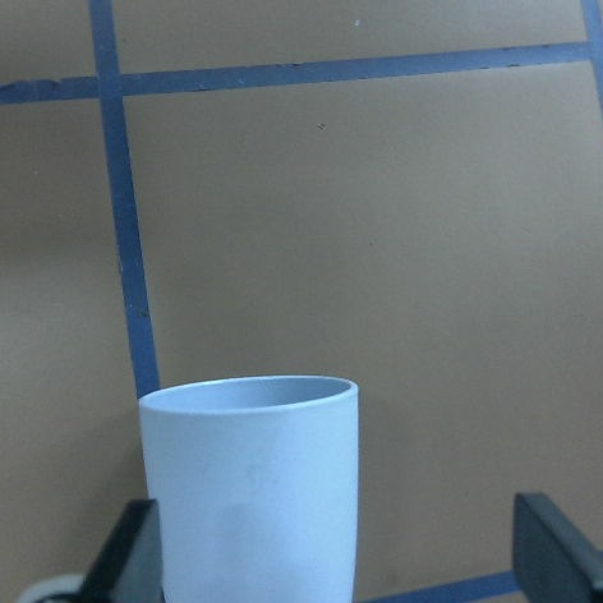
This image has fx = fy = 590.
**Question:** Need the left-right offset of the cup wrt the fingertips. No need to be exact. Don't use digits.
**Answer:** left: one inch

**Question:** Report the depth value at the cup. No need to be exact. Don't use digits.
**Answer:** seven inches

